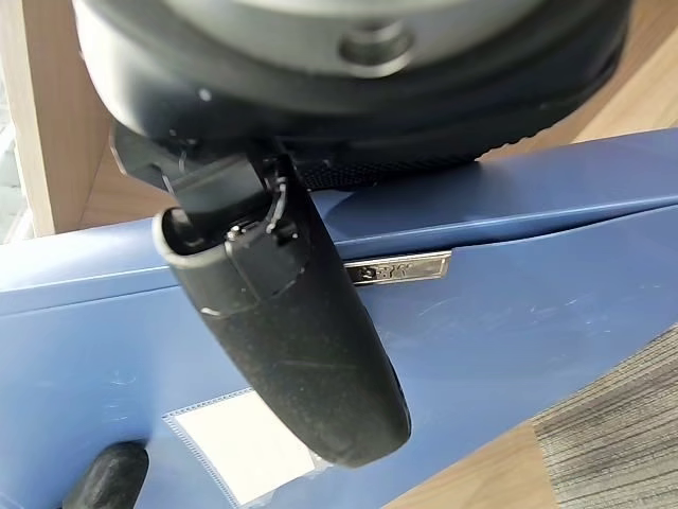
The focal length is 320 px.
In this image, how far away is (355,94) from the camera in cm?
4.8

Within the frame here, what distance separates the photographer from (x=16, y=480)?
13.3 cm

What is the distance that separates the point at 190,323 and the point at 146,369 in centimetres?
2.5

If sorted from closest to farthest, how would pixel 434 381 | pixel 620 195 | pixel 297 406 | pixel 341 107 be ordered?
pixel 341 107 → pixel 297 406 → pixel 620 195 → pixel 434 381

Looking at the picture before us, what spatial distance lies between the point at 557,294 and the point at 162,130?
4.90 inches

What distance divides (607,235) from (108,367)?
0.516 feet

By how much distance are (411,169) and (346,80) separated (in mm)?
51

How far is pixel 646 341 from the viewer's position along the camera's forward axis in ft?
0.458

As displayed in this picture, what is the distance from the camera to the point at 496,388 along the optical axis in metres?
0.142

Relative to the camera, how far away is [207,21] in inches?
1.54

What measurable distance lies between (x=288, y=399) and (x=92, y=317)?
0.196ft

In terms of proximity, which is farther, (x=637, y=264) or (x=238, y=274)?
(x=637, y=264)

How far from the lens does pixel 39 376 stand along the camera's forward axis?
0.316ft

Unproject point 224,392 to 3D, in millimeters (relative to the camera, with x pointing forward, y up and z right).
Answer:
(117, -46, -41)

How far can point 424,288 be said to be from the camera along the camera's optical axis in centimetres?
9.7

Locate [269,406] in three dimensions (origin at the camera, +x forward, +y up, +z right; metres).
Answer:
(0.072, -0.031, -0.015)

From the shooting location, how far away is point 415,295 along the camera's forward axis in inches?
3.88

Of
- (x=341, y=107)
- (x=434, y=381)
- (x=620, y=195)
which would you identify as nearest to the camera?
(x=341, y=107)

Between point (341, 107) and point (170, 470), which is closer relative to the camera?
point (341, 107)

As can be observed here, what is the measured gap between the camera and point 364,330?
6.9 cm

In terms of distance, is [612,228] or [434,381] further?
[434,381]

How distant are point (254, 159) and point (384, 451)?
74 millimetres

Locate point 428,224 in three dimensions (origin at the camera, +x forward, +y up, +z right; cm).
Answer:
(8.6, 1.1, 2.4)
